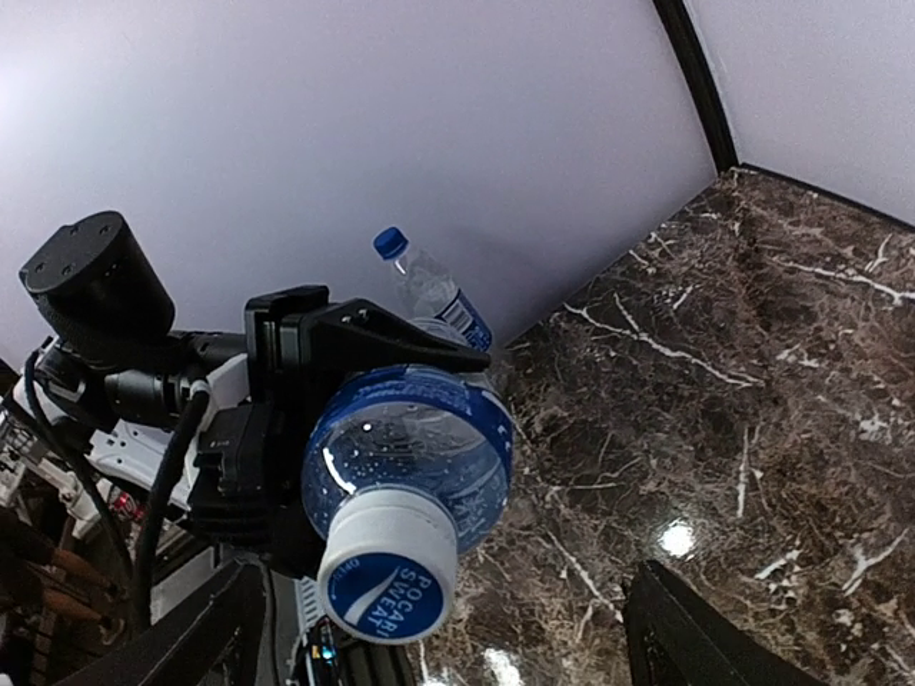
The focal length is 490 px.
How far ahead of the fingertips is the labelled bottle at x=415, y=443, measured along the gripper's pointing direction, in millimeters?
approx. 50mm
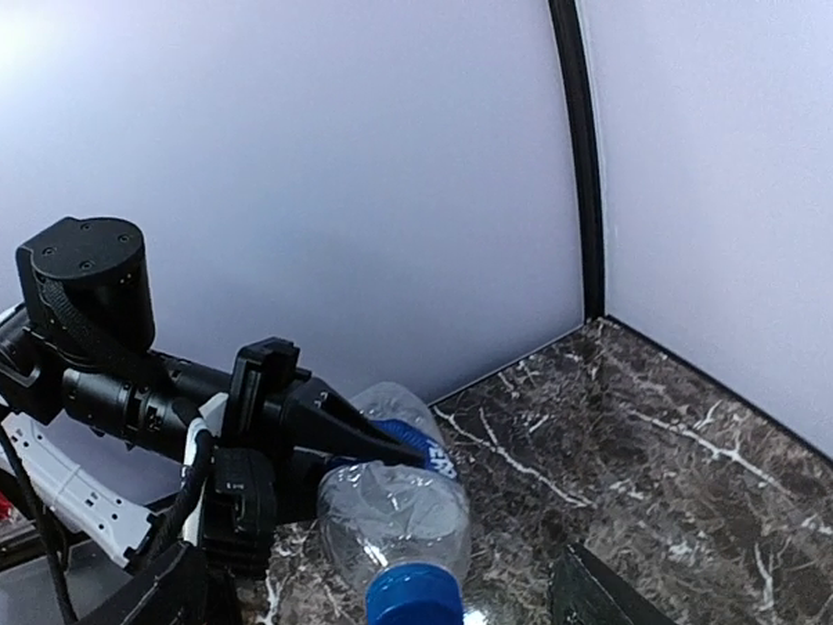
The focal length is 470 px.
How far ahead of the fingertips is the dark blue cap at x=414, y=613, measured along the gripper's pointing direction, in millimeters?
approx. 11mm
